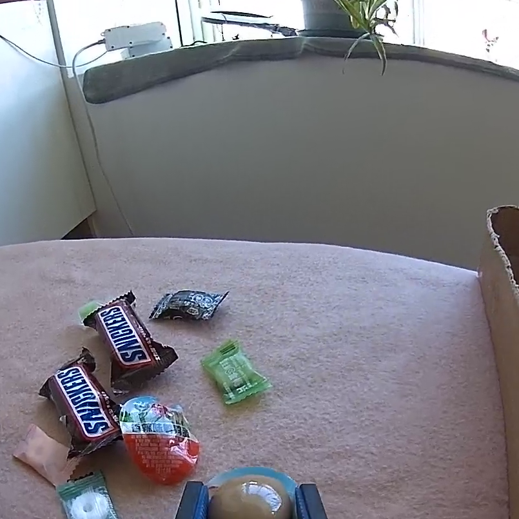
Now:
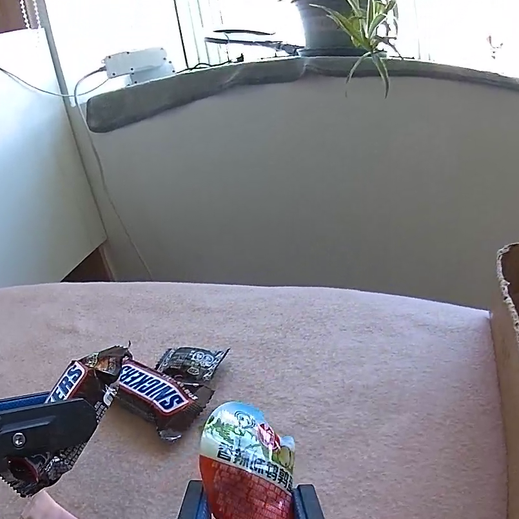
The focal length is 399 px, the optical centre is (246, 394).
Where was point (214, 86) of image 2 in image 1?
[211, 61]
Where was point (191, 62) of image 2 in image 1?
[186, 40]
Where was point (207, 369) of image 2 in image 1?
[207, 310]
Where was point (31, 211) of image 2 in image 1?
[23, 178]
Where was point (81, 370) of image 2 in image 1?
moved
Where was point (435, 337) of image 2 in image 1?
[427, 289]
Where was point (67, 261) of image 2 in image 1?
[56, 229]
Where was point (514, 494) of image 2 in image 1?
[512, 424]
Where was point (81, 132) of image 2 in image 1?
[77, 102]
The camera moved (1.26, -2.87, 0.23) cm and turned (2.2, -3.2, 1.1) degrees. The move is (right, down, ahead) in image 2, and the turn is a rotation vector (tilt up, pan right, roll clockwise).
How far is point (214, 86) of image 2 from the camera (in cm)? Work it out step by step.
Same point in image 1: (211, 61)
Lens distortion: too large to triangulate
Depth ≈ 49.7 cm
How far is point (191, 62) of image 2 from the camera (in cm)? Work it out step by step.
Same point in image 1: (186, 40)
Lens distortion: too large to triangulate
Depth ≈ 97.4 cm
